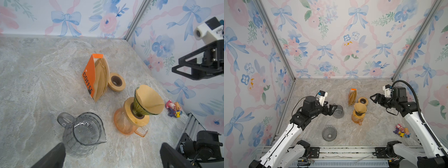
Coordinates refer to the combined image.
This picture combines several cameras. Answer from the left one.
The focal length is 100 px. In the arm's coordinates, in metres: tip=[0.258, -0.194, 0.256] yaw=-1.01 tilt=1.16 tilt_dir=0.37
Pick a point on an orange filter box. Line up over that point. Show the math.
Orange filter box: at (92, 73)
Spot straight below the gripper: (75, 164)
Error right in the picture: about -0.008 m, ignoring height (the point only appears right of the landing spot because of the viewpoint)
Error up in the picture: about 0.256 m
Picture right, in the arm's axes = (cos(yaw), sin(yaw)) = (cos(-1.01), sin(-1.01)) = (0.532, -0.847)
Picture up, in the arm's axes = (-sin(yaw), cos(yaw)) = (0.847, 0.532)
Move = error right * picture right + error up * picture up = -0.008 * (0.532, -0.847) + 0.256 * (0.847, 0.532) = (0.213, 0.143) m
Goal = tip + move = (0.258, -0.194) + (0.213, 0.143) = (0.471, -0.051) m
Length of the move = sqrt(0.213^2 + 0.143^2) = 0.257 m
Lined up to begin with (within 0.02 m)? 0.257 >= 0.02, so no
